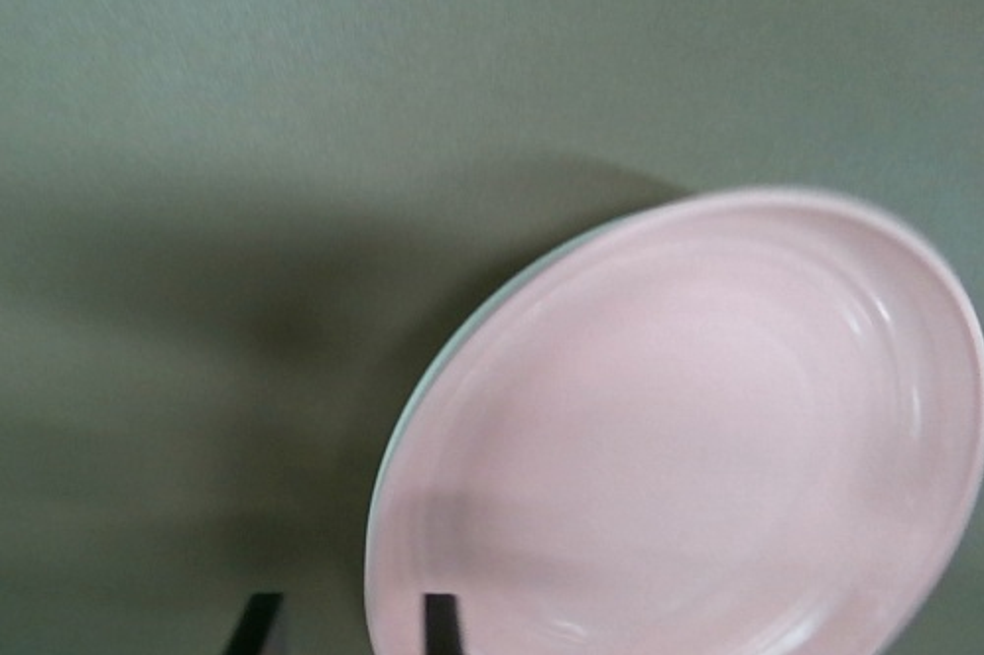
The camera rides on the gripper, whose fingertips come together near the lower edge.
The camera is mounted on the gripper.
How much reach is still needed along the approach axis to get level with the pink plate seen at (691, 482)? about 8.3 centimeters
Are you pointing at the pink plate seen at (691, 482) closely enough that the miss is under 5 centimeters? no
